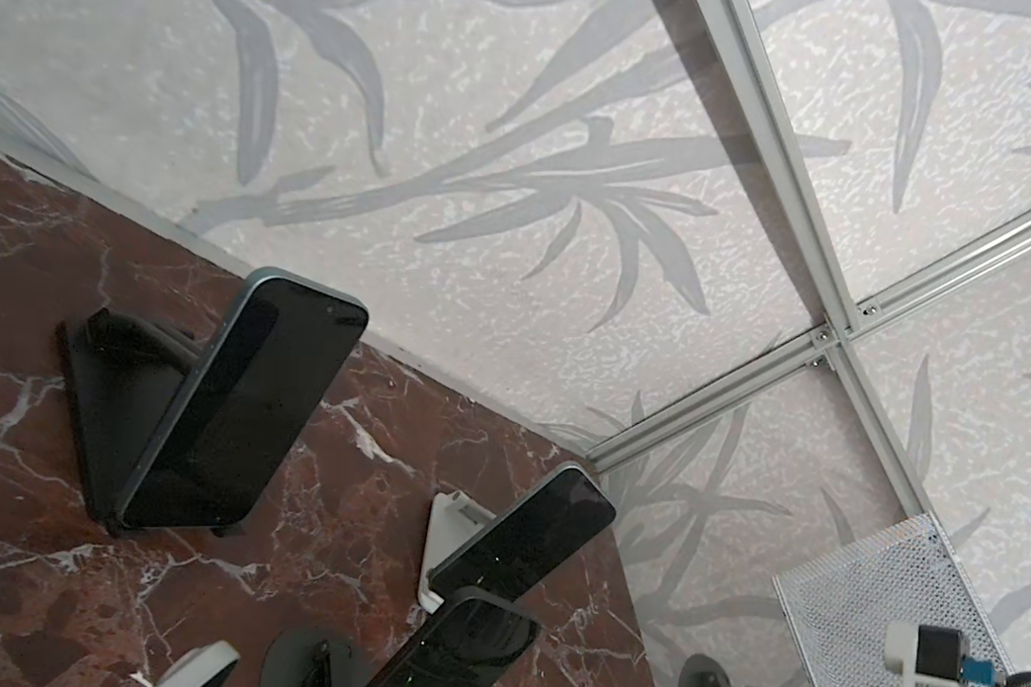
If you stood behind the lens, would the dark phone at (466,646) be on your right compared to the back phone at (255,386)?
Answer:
Yes
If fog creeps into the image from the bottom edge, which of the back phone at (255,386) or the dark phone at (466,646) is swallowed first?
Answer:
The dark phone
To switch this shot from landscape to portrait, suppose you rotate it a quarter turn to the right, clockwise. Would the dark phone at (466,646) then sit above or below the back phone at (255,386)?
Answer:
Below
